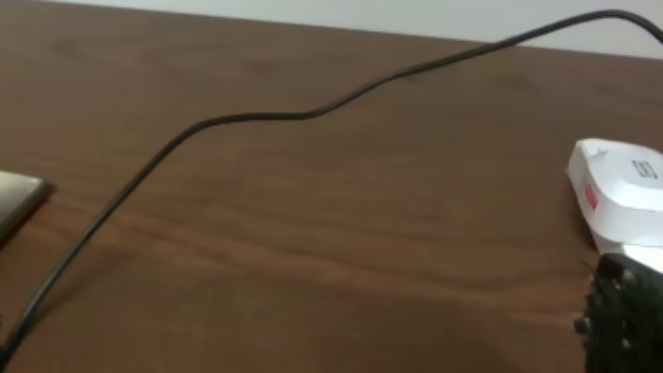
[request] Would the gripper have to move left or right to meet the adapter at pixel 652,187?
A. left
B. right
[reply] B
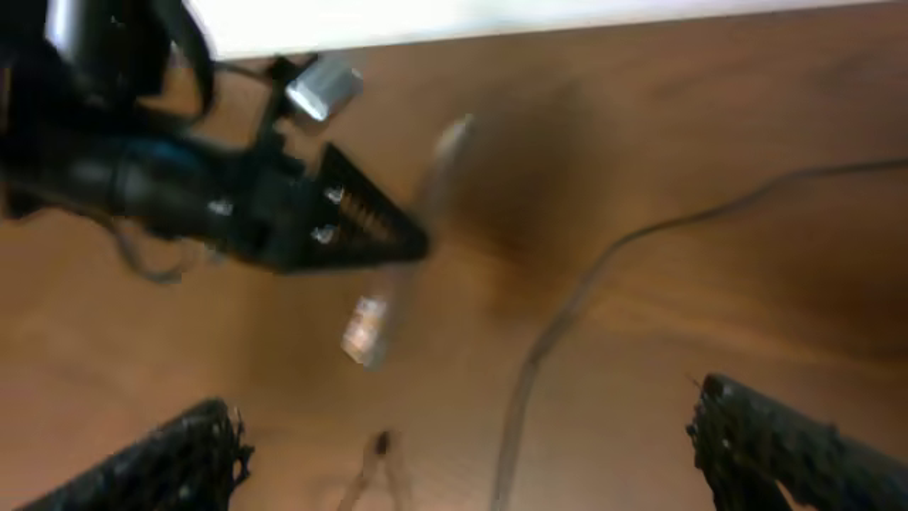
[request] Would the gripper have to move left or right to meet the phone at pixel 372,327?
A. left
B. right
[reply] A
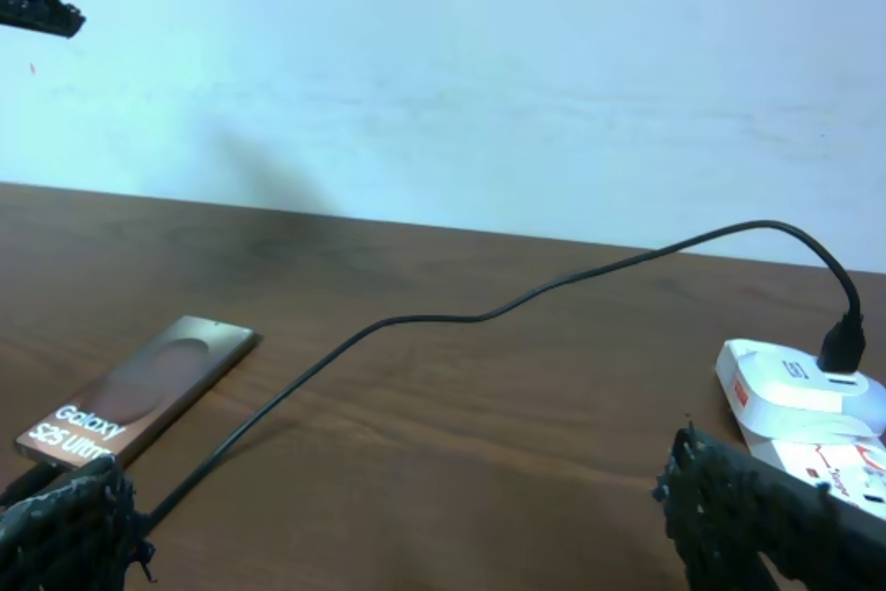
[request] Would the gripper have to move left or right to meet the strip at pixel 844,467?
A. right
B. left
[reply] A
